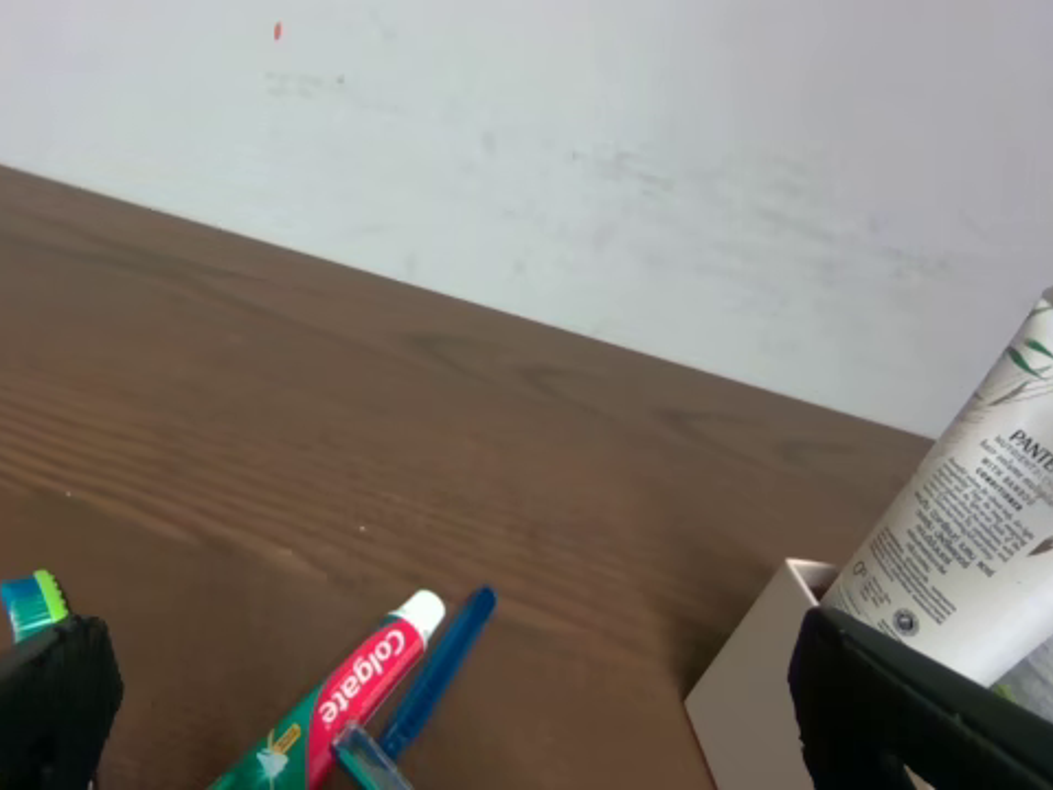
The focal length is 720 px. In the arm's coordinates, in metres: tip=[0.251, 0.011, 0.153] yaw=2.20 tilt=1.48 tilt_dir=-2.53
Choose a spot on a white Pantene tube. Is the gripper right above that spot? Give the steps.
White Pantene tube: pixel (999, 545)
Going straight down, the gripper lands: below the image
Offset right in the image ≈ 0.172 m
Offset up in the image ≈ 0.087 m
Image right, in the arm's axes = (cos(yaw), sin(yaw)) = (cos(2.20), sin(2.20)) = (-0.589, 0.808)
Image up, in the arm's axes = (-sin(yaw), cos(yaw)) = (-0.808, -0.589)
Move = offset right · image right + offset up · image up = 0.172 · (-0.589, 0.808) + 0.087 · (-0.808, -0.589) = (-0.172, 0.088) m
New position = tip + move = (0.251, 0.011) + (-0.172, 0.088) = (0.079, 0.099) m
Distance to move = √((-0.172)² + 0.088²) = 0.193 m
Lined up (within 0.02 m)? 0.193 ≥ 0.02, so no
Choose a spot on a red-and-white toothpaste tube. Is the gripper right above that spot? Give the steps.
Red-and-white toothpaste tube: pixel (288, 749)
Going straight down, the gripper lands: below the image
Offset right in the image ≈ -0.008 m
Offset up in the image ≈ 0.076 m
Image right, in the arm's axes = (cos(yaw), sin(yaw)) = (cos(2.20), sin(2.20)) = (-0.589, 0.808)
Image up, in the arm's axes = (-sin(yaw), cos(yaw)) = (-0.808, -0.589)
Move = offset right · image right + offset up · image up = -0.008 · (-0.589, 0.808) + 0.076 · (-0.808, -0.589) = (-0.057, -0.051) m
New position = tip + move = (0.251, 0.011) + (-0.057, -0.051) = (0.194, -0.040) m
Distance to move = √((-0.057)² + (-0.051)²) = 0.076 m
Lined up (within 0.02 m)? 0.076 ≥ 0.02, so no
